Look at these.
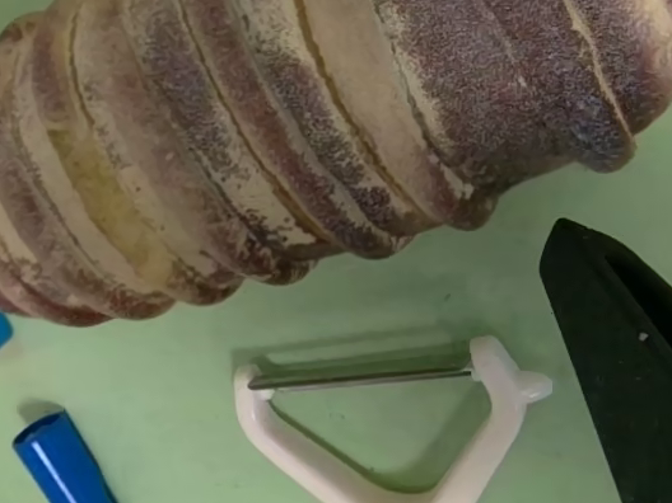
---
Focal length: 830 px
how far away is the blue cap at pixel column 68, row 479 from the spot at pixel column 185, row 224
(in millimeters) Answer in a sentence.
That's roughly 123 mm.
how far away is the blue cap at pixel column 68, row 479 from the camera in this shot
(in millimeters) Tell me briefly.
Around 227 mm.
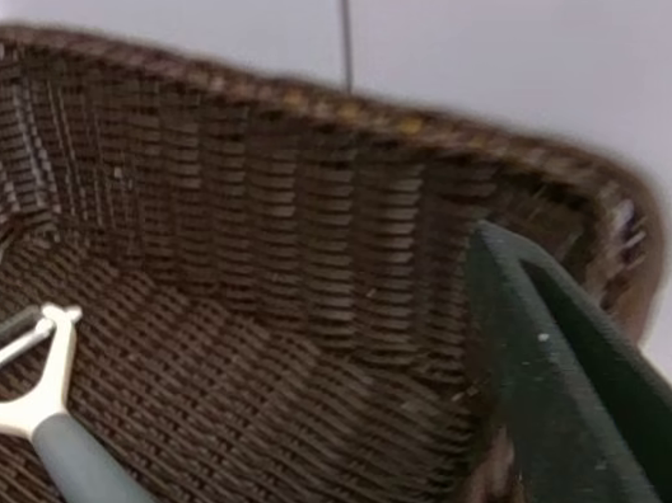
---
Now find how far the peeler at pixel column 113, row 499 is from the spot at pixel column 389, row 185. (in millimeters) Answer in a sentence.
I'd say 130 mm.
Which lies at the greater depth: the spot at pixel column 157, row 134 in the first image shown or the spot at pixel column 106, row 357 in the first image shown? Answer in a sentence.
The more distant is the spot at pixel column 106, row 357 in the first image shown.
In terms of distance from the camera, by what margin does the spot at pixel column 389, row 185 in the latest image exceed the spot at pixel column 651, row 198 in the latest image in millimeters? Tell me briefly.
Roughly 40 mm farther from the camera.
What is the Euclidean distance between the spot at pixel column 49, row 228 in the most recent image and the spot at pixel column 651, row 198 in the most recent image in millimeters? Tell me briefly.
Just about 260 mm.
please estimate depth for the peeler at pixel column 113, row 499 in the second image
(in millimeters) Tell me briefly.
245 mm, roughly.
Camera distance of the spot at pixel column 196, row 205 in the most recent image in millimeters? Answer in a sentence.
Its depth is about 320 mm.
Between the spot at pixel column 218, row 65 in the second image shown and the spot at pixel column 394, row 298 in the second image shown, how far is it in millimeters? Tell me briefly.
approx 103 mm
